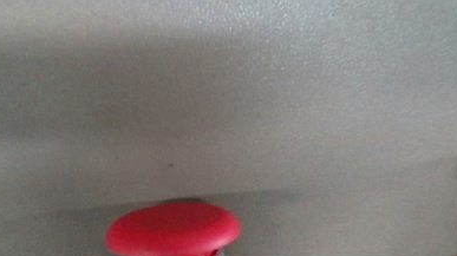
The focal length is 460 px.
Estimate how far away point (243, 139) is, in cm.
14.2
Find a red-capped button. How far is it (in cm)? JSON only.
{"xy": [169, 237], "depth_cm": 12.3}
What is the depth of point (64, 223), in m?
0.147
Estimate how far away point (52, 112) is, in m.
0.137
